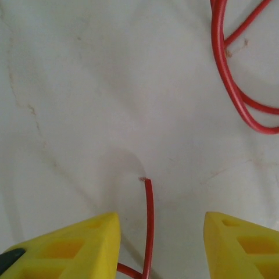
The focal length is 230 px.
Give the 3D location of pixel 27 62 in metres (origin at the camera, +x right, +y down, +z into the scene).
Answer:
(-0.057, -0.039, 0.122)

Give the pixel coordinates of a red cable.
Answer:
(150, 221)

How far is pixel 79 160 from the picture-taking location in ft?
0.382

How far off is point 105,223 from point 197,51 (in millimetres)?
86

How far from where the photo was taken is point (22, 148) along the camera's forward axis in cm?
12.2

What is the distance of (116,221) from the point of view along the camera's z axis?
9.1 cm

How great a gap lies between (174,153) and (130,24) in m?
0.068

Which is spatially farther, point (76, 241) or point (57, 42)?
point (57, 42)

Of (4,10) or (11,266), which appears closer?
(11,266)

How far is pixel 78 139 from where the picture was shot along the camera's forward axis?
0.383 ft

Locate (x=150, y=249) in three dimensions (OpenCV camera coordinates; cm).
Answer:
(0.6, 5.2, 10.8)

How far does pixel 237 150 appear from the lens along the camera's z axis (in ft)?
0.339

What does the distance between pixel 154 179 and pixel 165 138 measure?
0.81 inches

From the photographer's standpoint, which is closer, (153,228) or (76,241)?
(76,241)

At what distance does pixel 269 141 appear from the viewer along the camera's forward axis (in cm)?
10.1

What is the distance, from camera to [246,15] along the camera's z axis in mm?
104

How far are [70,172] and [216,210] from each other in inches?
2.89

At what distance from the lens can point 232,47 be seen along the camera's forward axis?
4.12 inches
